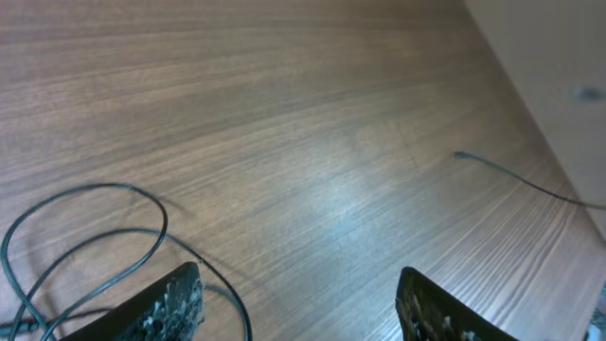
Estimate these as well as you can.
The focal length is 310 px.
- Which one is less deep in the scene, the point at <445, 175> or the point at <202, 226>?
- the point at <202, 226>
- Ranking the point at <211, 316> and the point at <276, 253> by distance from the camera, which comes out farther?
- the point at <276, 253>
- How far off is the point at <220, 206> from whoever took this picture?
- approximately 318 millimeters
- Camera distance of the point at <95, 66>?
- approximately 304 millimeters
- Depth estimate for the point at <55, 111>, please.
- approximately 276 millimeters
